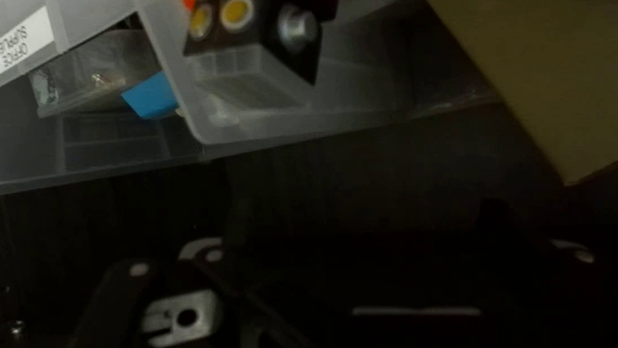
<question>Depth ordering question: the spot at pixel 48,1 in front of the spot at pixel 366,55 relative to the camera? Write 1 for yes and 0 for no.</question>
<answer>1</answer>
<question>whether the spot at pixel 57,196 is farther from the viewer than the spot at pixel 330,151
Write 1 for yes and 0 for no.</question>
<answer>0</answer>
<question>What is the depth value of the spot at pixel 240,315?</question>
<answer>0.095 m</answer>
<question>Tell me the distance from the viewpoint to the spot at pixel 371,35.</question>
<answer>0.272 m</answer>
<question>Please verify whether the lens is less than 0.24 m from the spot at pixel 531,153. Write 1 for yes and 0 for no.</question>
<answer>0</answer>
